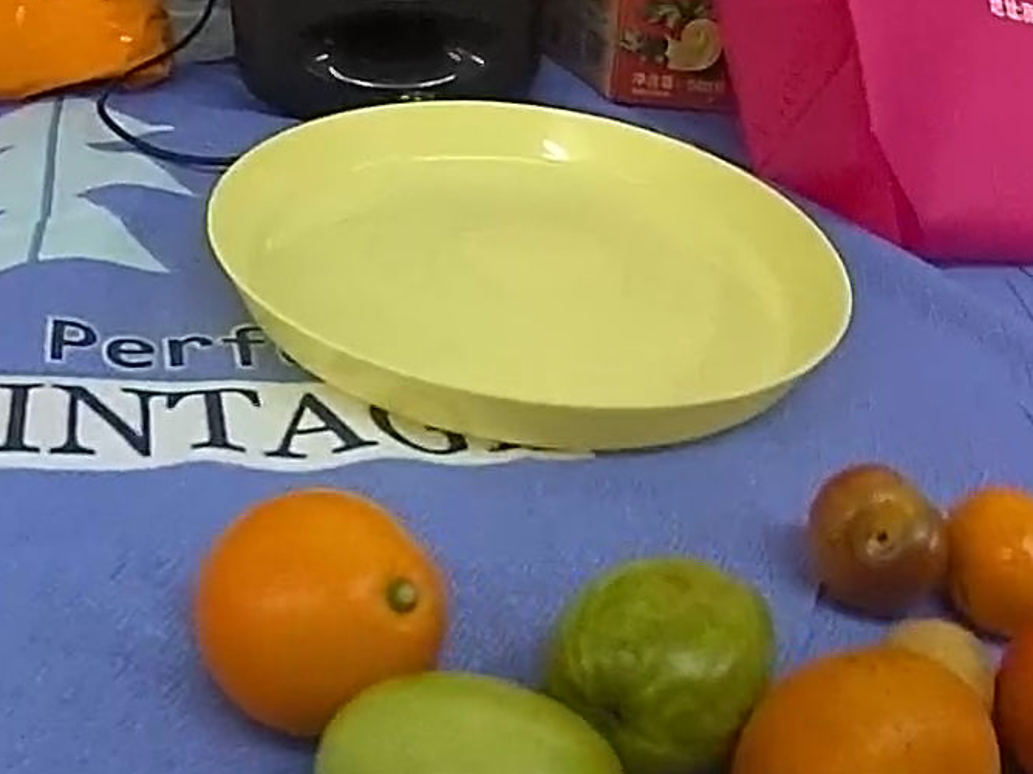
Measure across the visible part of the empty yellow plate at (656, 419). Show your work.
Actual size ≈ 19.5 cm
Opposite edges: (205, 223), (848, 330)
Apparent size = √((848 - 205)² + (330 - 223)²) = 652 px
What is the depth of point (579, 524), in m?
0.270
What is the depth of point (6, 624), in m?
0.228
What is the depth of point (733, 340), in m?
0.349
